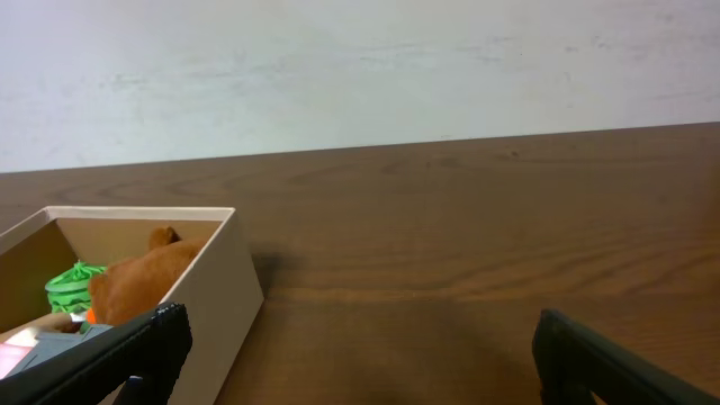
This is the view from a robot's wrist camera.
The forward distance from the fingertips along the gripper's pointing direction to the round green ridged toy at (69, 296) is 16.7 centimeters.
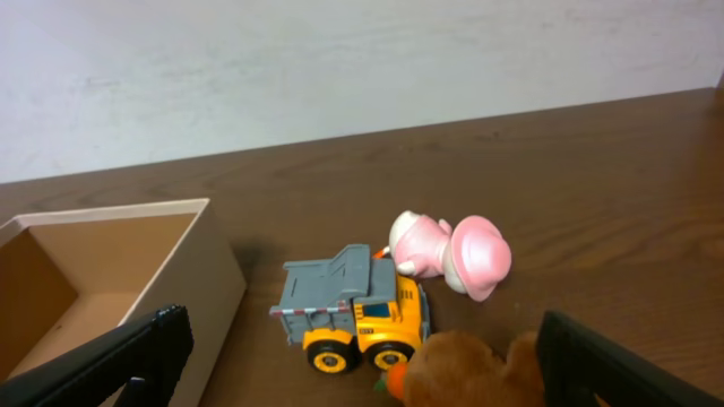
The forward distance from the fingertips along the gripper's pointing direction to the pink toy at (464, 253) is 16.2 centimeters.
